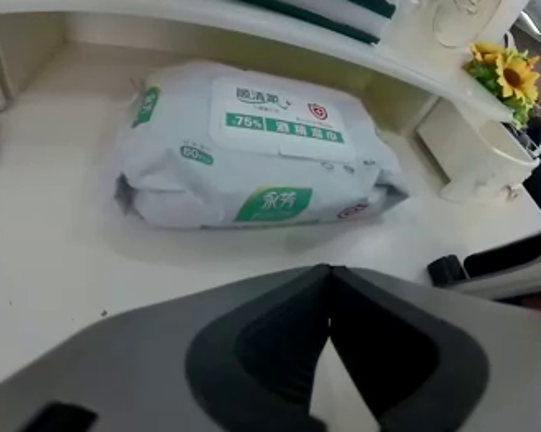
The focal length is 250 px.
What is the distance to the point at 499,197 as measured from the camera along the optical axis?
217mm

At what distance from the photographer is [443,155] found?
223mm

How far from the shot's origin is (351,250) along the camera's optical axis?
163 millimetres

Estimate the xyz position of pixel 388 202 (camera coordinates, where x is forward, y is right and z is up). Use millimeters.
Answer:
(171, 86, 7)

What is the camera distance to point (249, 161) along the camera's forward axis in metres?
0.12

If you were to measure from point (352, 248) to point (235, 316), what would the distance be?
0.11m

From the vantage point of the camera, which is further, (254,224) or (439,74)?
(439,74)

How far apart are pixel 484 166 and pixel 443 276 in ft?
0.39

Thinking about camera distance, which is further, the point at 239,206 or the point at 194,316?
the point at 239,206

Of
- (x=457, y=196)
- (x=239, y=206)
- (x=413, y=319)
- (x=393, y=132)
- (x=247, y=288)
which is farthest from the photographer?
(x=393, y=132)

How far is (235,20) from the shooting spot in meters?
0.12

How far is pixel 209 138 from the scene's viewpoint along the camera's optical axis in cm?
12.2

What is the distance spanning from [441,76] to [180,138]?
25.1 centimetres

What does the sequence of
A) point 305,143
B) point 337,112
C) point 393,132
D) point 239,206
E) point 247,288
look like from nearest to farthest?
point 247,288
point 239,206
point 305,143
point 337,112
point 393,132

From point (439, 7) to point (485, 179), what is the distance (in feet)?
0.74

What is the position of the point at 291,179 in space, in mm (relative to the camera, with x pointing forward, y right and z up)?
(127, 11, 18)

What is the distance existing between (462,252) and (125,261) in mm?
251

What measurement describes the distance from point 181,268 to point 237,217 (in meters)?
0.04

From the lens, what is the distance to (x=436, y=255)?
0.18m

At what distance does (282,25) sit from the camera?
12.7cm

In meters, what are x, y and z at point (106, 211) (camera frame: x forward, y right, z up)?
(0.133, -0.091, -0.001)

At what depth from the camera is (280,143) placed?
13.6 cm
